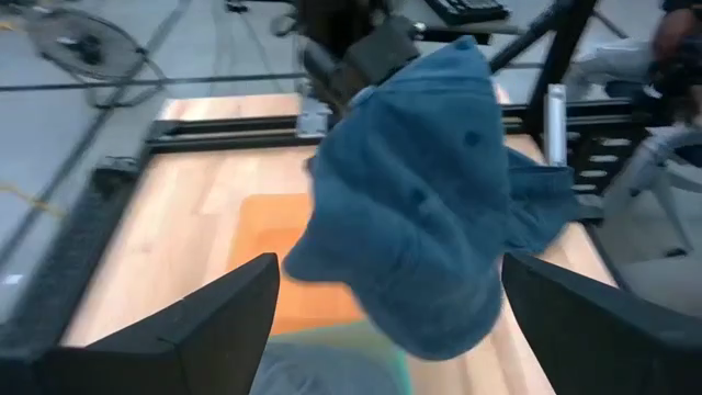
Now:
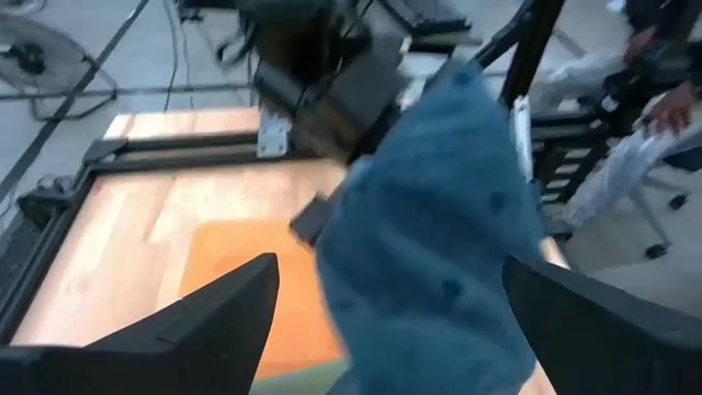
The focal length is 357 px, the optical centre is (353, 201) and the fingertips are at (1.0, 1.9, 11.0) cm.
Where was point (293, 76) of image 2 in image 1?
[329, 49]
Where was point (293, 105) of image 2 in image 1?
[327, 74]
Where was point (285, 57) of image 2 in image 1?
[324, 33]
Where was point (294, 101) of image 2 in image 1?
[328, 70]
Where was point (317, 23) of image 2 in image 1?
[350, 1]
